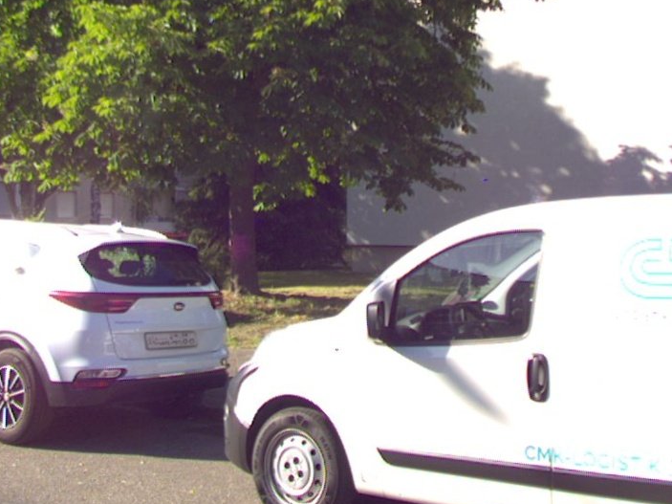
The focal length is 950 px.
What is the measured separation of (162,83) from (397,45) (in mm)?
3296

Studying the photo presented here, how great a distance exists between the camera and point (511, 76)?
67.9ft

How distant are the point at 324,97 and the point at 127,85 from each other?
99.0 inches

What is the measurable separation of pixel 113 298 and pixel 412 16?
6.46m

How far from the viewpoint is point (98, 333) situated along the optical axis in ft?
22.1

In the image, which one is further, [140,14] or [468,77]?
[468,77]

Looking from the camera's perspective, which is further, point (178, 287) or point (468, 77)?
point (468, 77)

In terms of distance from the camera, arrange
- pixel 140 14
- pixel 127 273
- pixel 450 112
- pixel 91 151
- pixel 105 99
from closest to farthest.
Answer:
pixel 127 273
pixel 140 14
pixel 105 99
pixel 91 151
pixel 450 112

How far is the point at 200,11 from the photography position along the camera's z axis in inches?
496

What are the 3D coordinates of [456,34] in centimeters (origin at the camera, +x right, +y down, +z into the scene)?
(174, -306, 1370)

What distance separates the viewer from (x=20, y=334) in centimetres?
706

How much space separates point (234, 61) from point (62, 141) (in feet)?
9.60

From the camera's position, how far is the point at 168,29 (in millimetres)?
11247

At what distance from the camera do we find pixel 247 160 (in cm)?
1197

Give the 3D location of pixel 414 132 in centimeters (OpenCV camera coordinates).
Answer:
(120, -177, 1447)

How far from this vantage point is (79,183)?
1568 centimetres

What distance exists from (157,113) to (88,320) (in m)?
5.52

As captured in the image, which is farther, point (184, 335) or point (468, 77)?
point (468, 77)

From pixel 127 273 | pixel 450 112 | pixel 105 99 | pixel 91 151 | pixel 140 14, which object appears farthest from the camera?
pixel 450 112

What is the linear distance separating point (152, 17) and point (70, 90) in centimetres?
148

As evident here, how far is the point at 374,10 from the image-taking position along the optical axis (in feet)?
39.6

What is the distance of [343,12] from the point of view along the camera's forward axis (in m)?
10.7

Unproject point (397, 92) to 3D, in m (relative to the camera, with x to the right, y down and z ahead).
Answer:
(0.93, -2.36, 14.42)
